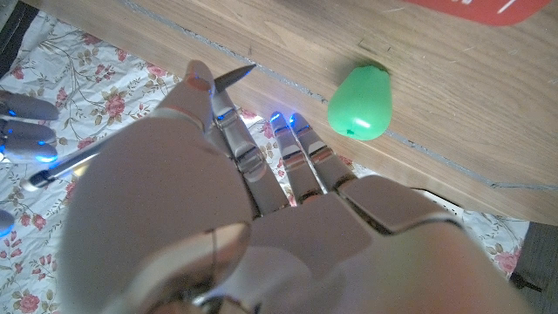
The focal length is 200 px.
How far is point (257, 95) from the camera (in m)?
0.445
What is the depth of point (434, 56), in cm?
17.9
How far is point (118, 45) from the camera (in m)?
0.529
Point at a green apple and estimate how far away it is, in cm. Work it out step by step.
Position in the image: (361, 103)
Edges: (329, 102), (391, 102)
Apparent size = 391 - 329 = 62 px
Real size ~ 6.5 cm
Depth = focal length * real size / apparent size = 200 * 6.5 / 62 = 21.0 cm
